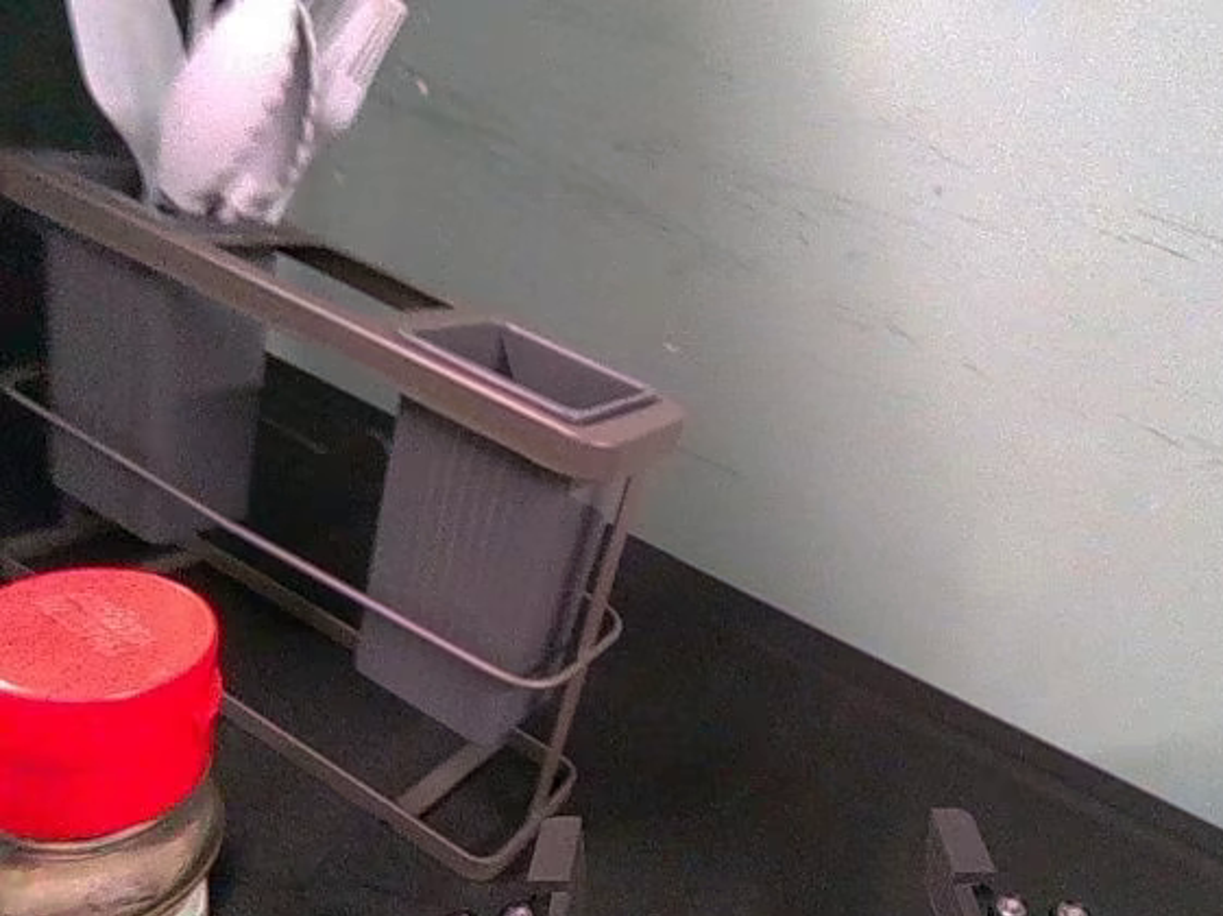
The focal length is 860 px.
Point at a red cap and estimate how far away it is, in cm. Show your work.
Pixel: (110, 653)
Edges: (110, 570), (110, 832)
Apparent size = 832 - 570 = 262 px
Real size ~ 3.6 cm
Depth = focal length * real size / apparent size = 860 * 3.6 / 262 = 11.8 cm
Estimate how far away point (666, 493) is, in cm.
85.9
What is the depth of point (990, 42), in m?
0.638
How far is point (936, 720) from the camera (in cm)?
45.8
